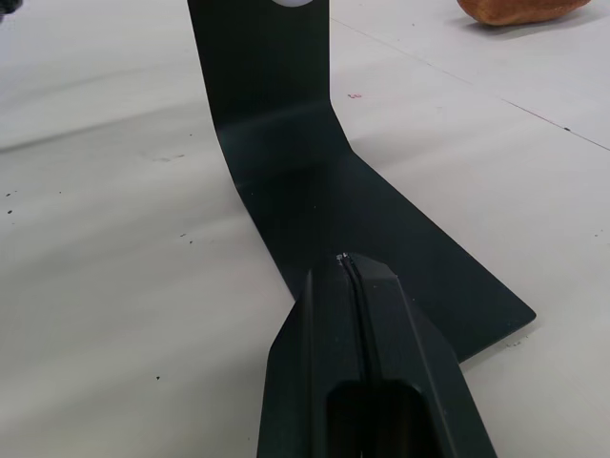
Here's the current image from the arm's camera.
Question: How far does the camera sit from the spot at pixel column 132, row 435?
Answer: About 3.5 in

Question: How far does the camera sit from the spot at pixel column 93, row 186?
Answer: About 6.3 in

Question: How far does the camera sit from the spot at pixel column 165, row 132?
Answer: About 7.6 in

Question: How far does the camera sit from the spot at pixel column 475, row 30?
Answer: About 11.4 in

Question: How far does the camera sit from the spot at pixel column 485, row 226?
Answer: About 5.3 in

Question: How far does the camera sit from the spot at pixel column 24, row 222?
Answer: About 5.7 in

